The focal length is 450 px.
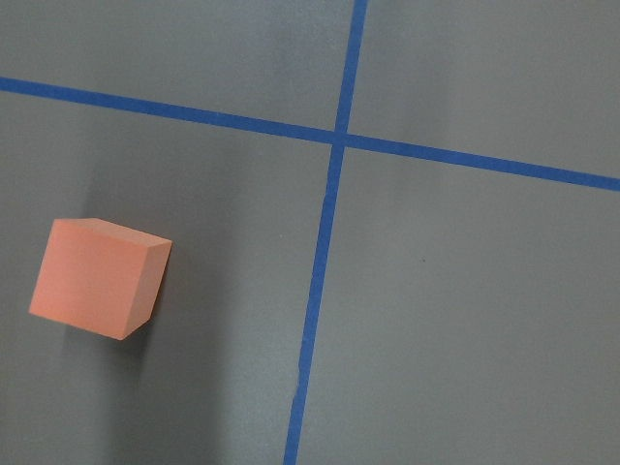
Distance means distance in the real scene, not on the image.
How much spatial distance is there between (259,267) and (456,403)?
193 mm

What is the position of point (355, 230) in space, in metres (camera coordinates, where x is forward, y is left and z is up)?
(0.352, -0.035, 0.001)

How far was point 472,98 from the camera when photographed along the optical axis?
0.35 meters

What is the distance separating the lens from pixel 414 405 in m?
0.36

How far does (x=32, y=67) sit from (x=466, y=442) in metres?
0.45

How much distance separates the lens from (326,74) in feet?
1.14

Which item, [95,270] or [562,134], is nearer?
[95,270]

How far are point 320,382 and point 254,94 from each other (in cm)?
23.1

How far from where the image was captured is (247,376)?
0.35 metres

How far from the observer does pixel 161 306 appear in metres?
0.34

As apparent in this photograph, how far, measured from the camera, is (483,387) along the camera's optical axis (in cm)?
36.1

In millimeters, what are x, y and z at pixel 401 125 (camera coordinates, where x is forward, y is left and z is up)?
(352, -72, 83)

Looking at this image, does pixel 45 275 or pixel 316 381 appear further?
pixel 316 381

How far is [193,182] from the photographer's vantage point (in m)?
0.34

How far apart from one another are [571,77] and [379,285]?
0.23m

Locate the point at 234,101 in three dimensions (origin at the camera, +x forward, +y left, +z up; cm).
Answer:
(34.4, 5.8, 10.0)

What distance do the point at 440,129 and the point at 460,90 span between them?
0.114 feet

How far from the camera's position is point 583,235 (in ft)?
1.19

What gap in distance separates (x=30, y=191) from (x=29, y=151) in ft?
0.10

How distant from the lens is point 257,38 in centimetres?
34.4
